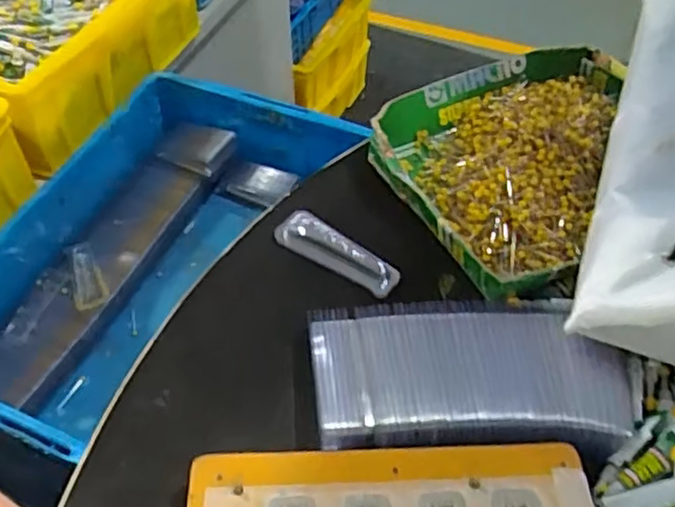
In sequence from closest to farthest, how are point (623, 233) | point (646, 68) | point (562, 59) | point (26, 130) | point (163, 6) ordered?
point (623, 233) → point (646, 68) → point (562, 59) → point (26, 130) → point (163, 6)

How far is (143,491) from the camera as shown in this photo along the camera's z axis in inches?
16.64

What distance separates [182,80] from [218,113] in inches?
2.58

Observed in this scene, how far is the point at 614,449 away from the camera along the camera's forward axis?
42.7 cm

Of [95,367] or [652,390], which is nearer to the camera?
[652,390]

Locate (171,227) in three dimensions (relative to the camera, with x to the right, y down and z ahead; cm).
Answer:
(-21.7, -3.4, 88.6)

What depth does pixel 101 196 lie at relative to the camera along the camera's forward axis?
88.9 cm

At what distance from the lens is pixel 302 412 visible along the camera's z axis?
0.467 m

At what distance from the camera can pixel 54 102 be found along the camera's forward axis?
0.797m

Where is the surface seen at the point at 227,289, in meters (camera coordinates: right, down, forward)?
(-0.085, 0.028, 0.525)

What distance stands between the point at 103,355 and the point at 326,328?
16.95 inches

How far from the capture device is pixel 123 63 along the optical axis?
92.4 centimetres

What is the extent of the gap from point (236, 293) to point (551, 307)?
0.236 meters

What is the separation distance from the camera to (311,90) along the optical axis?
5.469 ft

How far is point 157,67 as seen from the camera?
3.308 feet

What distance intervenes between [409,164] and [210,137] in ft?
1.379

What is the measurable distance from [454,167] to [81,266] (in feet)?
1.582

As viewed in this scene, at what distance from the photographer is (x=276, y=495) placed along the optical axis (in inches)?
15.03

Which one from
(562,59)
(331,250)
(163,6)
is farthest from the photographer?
(163,6)

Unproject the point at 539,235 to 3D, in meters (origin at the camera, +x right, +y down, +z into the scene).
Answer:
(0.158, -0.014, 0.530)

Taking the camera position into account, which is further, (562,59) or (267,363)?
(562,59)

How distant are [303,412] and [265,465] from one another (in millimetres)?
78

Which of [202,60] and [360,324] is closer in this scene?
[360,324]
